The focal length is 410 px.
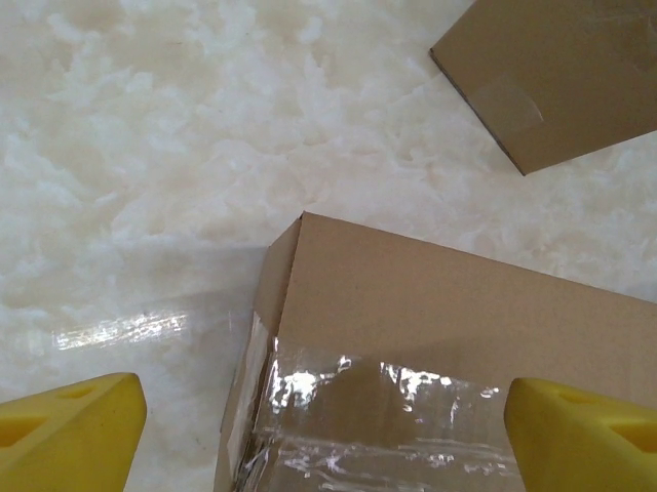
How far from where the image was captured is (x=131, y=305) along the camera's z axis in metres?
0.269

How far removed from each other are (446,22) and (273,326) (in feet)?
1.076

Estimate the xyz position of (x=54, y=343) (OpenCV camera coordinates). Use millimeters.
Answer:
(-172, 61, 257)

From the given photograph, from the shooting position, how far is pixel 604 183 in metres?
0.359

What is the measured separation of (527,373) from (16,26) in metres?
0.363

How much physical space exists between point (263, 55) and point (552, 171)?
26.1 centimetres

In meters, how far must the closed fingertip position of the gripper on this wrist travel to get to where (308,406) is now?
0.032

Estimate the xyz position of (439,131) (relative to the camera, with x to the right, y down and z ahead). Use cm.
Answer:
(9.6, -9.6, 32.9)

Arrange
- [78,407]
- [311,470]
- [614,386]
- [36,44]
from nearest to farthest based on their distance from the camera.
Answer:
[78,407], [311,470], [614,386], [36,44]

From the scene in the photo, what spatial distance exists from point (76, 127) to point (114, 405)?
10.03 inches

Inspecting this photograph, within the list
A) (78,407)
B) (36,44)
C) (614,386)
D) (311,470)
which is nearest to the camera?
(78,407)

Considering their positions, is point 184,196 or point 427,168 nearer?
point 184,196

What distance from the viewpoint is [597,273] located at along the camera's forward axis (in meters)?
0.348

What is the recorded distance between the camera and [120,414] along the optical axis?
0.084 metres

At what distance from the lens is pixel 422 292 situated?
13.5cm

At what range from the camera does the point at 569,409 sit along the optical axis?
73mm

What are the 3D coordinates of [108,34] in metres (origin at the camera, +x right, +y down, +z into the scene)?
(-0.151, -0.152, 0.282)

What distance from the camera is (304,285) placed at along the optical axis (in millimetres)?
127

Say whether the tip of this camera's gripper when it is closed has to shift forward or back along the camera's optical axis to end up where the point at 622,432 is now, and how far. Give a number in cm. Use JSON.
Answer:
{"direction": "back", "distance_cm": 2.3}

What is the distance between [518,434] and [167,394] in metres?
0.238

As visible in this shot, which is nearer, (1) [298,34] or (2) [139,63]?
(2) [139,63]

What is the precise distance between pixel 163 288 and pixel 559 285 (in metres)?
0.233

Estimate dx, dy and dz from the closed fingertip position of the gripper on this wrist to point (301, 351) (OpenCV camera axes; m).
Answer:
(-0.007, -0.003, 0.031)

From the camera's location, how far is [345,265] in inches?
5.12

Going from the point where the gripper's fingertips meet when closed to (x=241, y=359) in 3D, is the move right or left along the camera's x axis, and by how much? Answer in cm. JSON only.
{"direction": "left", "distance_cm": 5.6}

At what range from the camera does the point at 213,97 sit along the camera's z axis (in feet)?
0.961
